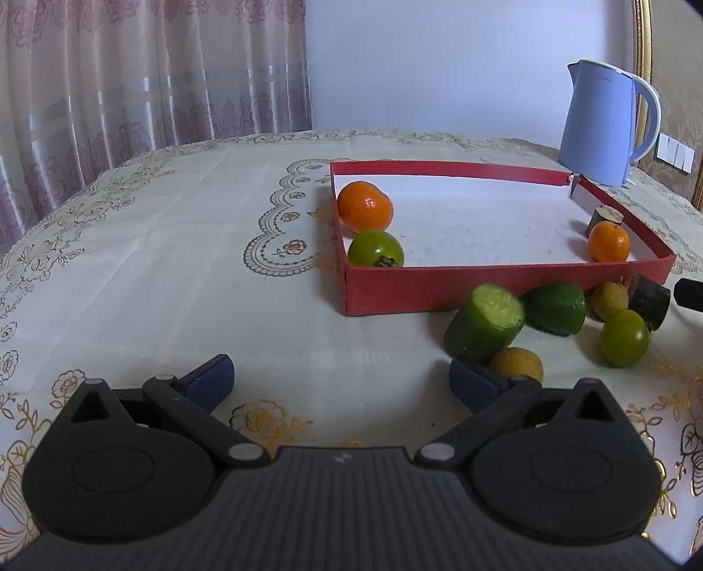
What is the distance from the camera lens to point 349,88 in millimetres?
1118

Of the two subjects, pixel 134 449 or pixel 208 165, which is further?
pixel 208 165

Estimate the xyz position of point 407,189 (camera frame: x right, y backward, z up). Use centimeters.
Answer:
(6.5, -32.3, 9.1)

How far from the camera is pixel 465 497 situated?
1.78 inches

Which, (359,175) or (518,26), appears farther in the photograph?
(518,26)

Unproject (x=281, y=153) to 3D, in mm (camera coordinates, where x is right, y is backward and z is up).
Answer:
(-96, -475, 194)

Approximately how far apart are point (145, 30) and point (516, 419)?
3.181 feet

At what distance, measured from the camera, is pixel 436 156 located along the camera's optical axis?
462 millimetres

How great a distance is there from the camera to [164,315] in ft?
0.606

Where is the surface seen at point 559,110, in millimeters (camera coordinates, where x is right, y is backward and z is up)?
(766, -861, 597)

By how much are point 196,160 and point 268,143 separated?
128mm

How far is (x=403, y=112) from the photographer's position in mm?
1099

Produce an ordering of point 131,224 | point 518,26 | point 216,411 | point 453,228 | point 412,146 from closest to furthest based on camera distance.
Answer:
point 216,411 → point 453,228 → point 131,224 → point 412,146 → point 518,26

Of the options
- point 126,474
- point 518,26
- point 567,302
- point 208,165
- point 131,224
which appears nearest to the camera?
point 126,474

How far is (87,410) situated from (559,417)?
129 millimetres

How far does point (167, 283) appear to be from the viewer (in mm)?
212

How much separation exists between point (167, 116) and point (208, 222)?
0.722m

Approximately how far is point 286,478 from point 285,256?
7.75 inches

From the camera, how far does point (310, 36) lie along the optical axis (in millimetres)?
1037

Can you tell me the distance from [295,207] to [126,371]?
0.215 meters

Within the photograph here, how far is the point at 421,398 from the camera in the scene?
140mm

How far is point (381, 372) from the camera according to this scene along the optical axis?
153 mm

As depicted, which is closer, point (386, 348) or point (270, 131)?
point (386, 348)
